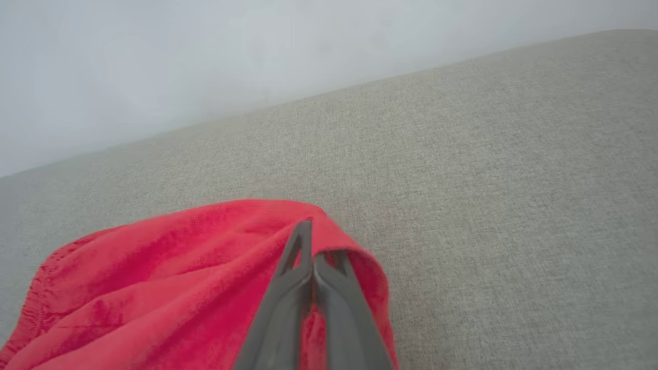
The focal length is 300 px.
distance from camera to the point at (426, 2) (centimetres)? 42.0 centimetres.
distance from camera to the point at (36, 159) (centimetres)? 58.7 centimetres.
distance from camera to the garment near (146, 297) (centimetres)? 17.5 centimetres.
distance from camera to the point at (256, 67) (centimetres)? 47.7 centimetres.
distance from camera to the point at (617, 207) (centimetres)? 17.3 centimetres.
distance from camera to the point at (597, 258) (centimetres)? 15.6 centimetres.
